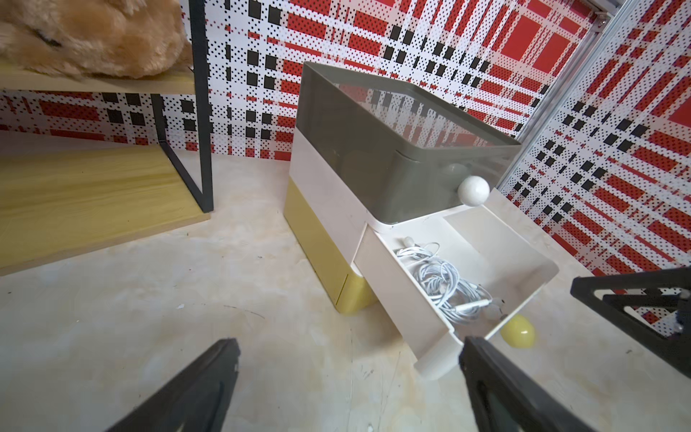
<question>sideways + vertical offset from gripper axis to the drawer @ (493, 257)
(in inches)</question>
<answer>Aligning the claw with the drawer @ (493, 257) in the gripper's frame takes 7.6 inches right and 4.3 inches down.</answer>
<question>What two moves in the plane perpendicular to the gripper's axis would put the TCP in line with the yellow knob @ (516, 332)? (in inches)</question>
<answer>It's 5.9 inches right and 3.9 inches down in the gripper's frame.</answer>
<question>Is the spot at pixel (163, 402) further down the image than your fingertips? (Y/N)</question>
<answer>Y.</answer>
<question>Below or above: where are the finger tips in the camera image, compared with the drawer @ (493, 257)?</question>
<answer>The finger tips appear below the drawer @ (493, 257) in the camera image.</answer>
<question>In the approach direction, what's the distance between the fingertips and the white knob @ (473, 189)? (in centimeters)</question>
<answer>Roughly 15.5 centimeters ahead of the tips.</answer>
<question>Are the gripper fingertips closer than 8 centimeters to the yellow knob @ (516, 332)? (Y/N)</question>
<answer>N</answer>
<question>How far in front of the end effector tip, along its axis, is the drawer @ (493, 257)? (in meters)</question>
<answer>0.205 meters along the approach axis.</answer>
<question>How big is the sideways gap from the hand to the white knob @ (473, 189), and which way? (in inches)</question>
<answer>Should be 4.7 inches right.</answer>
